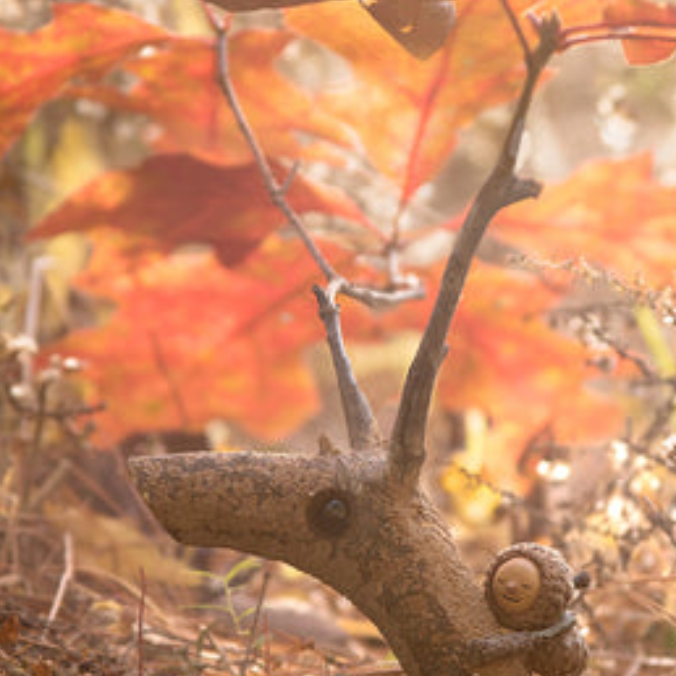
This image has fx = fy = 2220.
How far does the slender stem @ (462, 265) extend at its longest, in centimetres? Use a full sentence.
End to end, the slender stem @ (462, 265) spans about 11.1 centimetres.

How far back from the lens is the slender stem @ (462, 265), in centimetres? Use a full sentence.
In camera coordinates, the slender stem @ (462, 265) has a depth of 50.2 centimetres.

